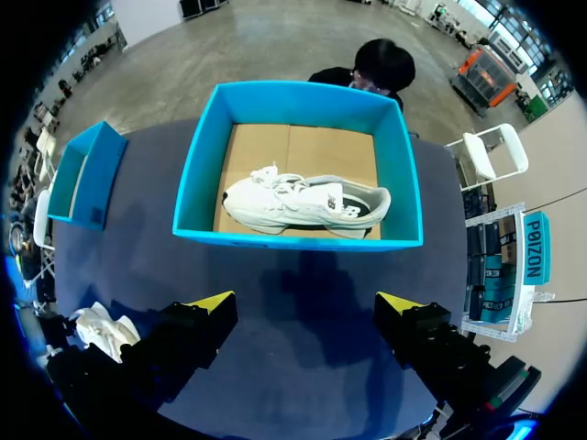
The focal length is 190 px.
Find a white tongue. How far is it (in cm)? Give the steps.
Pixel: (326, 194)
Opposite edges: (298, 198), (342, 198)
Span in the image = 342 - 298 = 44 px
Real span ~ 6.8 cm
Depth = focal length * real span / span in the image = 190 * 6.8 / 44 = 29.4 cm
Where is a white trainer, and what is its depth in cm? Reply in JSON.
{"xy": [270, 202], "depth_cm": 29.9}
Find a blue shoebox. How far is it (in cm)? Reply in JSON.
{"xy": [292, 103], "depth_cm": 34.7}
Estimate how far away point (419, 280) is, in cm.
39.1
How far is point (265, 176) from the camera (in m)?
0.300
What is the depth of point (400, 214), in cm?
32.4
